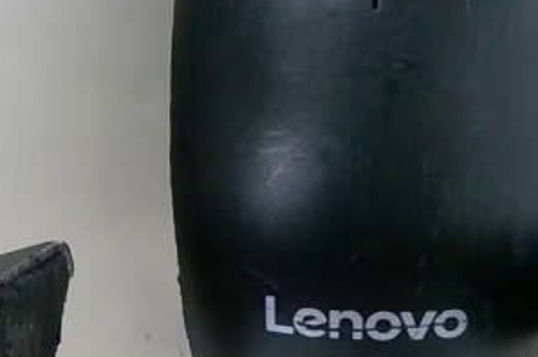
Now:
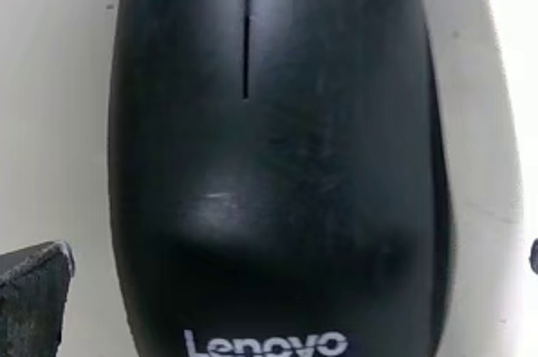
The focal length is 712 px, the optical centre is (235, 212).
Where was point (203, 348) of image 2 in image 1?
[286, 320]
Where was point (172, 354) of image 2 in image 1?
[244, 332]
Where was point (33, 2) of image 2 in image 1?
out of view
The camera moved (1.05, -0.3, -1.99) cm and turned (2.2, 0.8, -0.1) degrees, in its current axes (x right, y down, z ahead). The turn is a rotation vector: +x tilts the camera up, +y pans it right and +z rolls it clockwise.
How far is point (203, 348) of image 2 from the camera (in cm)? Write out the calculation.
In image 1: (286, 320)
Lens distortion: small
Without the rotation = (286, 320) rotated by (-2.2, -0.8, 0.1) degrees = (276, 348)
Disparity in x = 276 - 203 = 73 px
Pixels from centre = 276 - 235 = 41 px
Depth = (focal length * move right - pixels from centre * move ahead) / disparity = (712 * 1.05 - 41 * (-1.99)) / 73 = (747.6 - (-81.59)) / 73 = 829.19 / 73 = 11.4 cm
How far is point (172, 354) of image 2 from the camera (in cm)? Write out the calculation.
In image 1: (244, 332)
Lens distortion: small
Without the rotation = (244, 332) rotated by (-2.2, -0.8, 0.1) degrees = (234, 360)
Disparity in x = 234 - 172 = 62 px
Pixels from centre = 234 - 235 = -1 px
Depth = (focal length * move right - pixels from centre * move ahead) / disparity = (712 * 1.05 - (-1) * (-1.99)) / 62 = (747.6 - 1.99) / 62 = 745.61 / 62 = 12.0 cm
